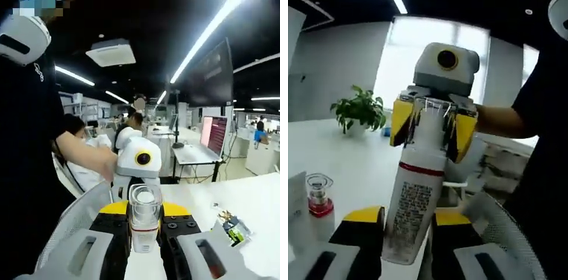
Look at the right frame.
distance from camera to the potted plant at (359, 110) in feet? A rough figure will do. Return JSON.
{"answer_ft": 3}

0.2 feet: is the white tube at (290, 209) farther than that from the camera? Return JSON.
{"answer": true}

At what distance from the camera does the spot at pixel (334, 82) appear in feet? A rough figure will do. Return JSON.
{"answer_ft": 8}

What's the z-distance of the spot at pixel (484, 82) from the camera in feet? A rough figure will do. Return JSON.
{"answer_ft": 8}

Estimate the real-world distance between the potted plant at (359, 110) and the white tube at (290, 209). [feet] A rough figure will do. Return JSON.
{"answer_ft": 3}

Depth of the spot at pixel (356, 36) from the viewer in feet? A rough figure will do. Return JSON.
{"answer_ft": 7}

